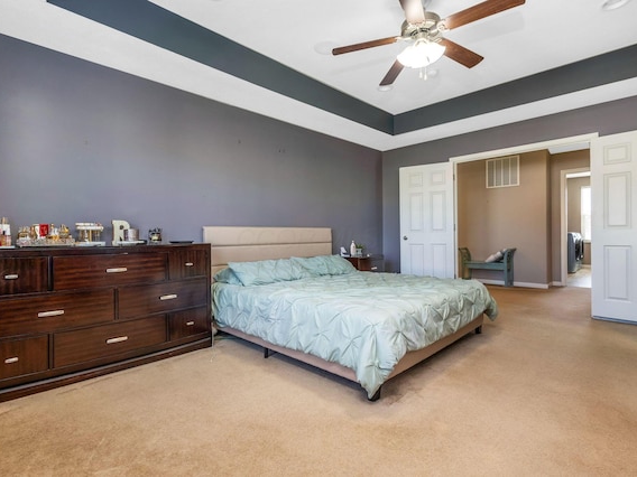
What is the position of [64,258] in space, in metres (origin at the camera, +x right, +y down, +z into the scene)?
(-1.90, 0.15, 2.43)

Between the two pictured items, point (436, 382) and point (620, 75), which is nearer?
point (436, 382)

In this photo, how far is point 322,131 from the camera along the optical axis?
5.21m

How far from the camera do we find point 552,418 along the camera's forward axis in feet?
6.73

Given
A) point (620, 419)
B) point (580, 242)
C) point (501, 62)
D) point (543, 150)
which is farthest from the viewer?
point (580, 242)

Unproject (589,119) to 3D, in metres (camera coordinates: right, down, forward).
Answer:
(3.43, -1.52, 4.37)

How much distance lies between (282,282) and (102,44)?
2.69m

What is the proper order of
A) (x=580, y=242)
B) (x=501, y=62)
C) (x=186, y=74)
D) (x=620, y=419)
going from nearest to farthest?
(x=620, y=419) → (x=186, y=74) → (x=501, y=62) → (x=580, y=242)

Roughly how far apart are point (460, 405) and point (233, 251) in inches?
111

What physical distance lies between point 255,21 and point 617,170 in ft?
14.8

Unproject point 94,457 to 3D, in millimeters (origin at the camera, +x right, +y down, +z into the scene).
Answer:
(-1135, 1110, 1656)

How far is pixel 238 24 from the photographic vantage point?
10.1 feet

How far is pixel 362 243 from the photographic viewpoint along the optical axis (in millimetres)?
5972

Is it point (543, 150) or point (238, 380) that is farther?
point (543, 150)

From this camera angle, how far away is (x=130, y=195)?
325 centimetres

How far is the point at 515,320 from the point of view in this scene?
4.28m

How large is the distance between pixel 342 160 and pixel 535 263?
4539mm

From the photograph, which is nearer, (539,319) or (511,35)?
(511,35)

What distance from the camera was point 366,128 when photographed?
16.7ft

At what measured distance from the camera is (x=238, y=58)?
11.1ft

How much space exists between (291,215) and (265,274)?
139cm

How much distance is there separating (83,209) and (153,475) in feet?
7.80

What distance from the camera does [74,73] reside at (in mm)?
2908
